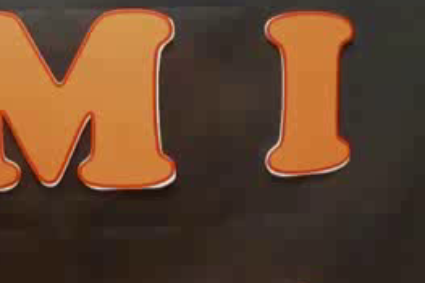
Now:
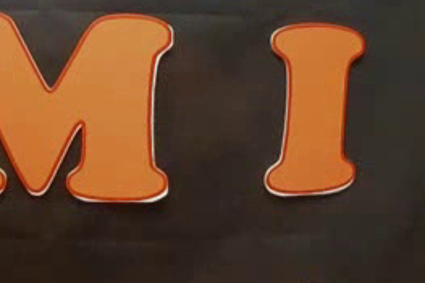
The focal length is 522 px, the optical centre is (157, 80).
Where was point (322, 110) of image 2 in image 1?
[317, 94]
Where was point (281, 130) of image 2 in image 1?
[279, 114]
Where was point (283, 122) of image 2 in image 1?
[280, 106]
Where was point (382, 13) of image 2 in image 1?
[368, 0]
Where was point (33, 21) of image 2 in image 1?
[39, 20]
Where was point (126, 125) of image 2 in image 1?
[133, 115]
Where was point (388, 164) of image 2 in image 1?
[382, 142]
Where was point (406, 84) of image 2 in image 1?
[394, 67]
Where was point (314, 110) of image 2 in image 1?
[309, 94]
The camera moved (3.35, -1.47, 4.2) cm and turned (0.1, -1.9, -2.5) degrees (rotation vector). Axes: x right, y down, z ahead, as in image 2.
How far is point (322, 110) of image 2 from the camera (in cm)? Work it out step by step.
In image 1: (317, 94)
Lens distortion: too large to triangulate
Depth ≈ 84.0 cm
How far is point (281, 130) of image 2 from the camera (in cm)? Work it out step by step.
In image 1: (279, 114)
Lens distortion: too large to triangulate
Depth ≈ 83.1 cm
